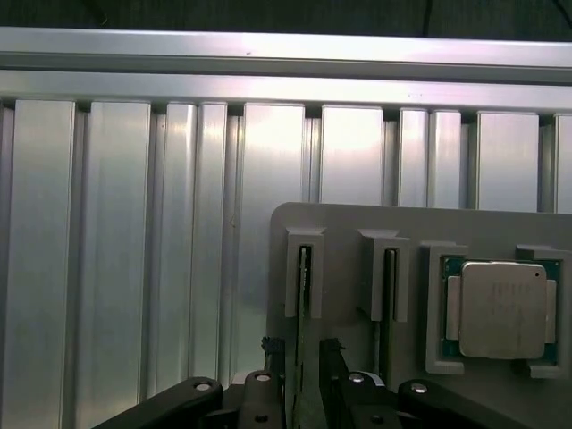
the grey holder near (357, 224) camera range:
6.7 inches
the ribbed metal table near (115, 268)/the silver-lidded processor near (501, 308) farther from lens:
the ribbed metal table
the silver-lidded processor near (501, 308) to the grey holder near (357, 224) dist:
2.9 inches
